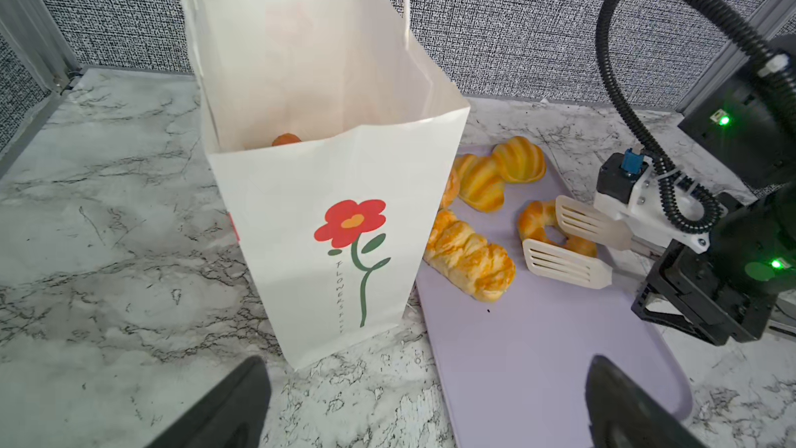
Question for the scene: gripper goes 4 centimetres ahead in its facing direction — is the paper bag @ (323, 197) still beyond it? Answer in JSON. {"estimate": true}
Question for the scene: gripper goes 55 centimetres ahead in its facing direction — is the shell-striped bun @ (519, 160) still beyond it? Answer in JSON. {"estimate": false}
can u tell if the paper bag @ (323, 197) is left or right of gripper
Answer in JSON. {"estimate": "left"}
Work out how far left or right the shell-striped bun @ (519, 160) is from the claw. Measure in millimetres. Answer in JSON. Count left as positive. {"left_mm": -143}
